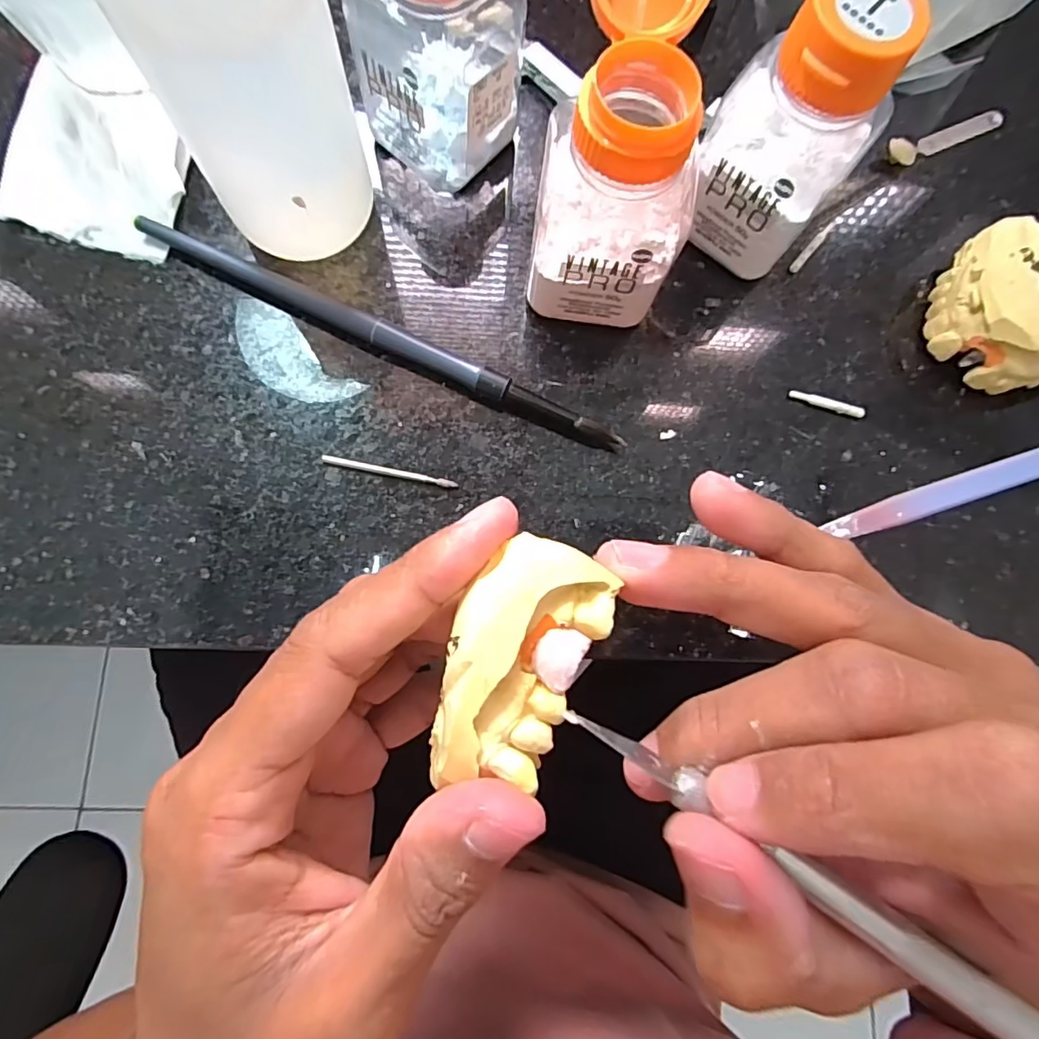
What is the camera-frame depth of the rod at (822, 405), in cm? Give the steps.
Edge pixels: (787, 393), (865, 415)
Physical size across the line of sight: about 2.8 cm
Size in the image = sqrt((865 - 787)^2 + (415 - 393)^2) = 81 px
Focal length: about 550 px
Depth = focal length * physical size / size in the image = 550 * 2.8 / 81 = 19.0 cm
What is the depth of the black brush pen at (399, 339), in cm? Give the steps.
Edge pixels: (137, 228), (624, 447)
Physical size across the line of sight: about 17.2 cm
Size in the image = sqrt((624 - 137)^2 + (447 - 228)^2) = 534 px
Depth = focal length * physical size / size in the image = 550 * 17.2 / 534 = 17.7 cm
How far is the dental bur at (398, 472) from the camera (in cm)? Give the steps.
Edge pixels: (320, 458), (458, 486)
Physical size across the line of sight: about 4.4 cm
Size in the image = sqrt((458 - 320)^2 + (486 - 458)^2) = 141 px
Depth = focal length * physical size / size in the image = 550 * 4.4 / 141 = 17.2 cm
